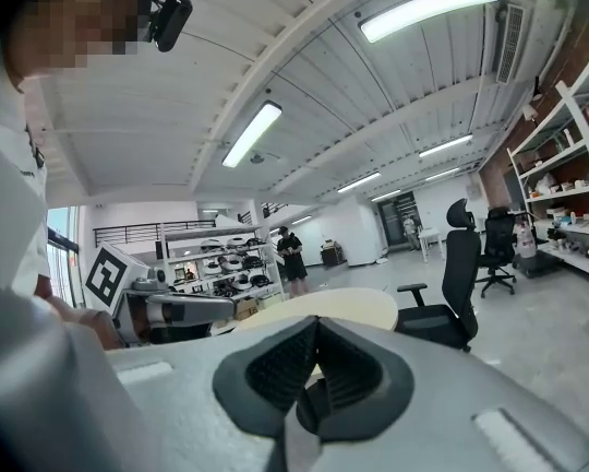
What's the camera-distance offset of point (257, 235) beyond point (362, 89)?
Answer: 2.15 m
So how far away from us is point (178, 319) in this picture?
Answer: 0.16 m
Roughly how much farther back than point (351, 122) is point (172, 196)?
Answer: 0.62 m
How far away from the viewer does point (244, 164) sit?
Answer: 2.70 m
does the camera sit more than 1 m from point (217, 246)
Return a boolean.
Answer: true
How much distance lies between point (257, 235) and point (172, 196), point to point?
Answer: 1.83 m
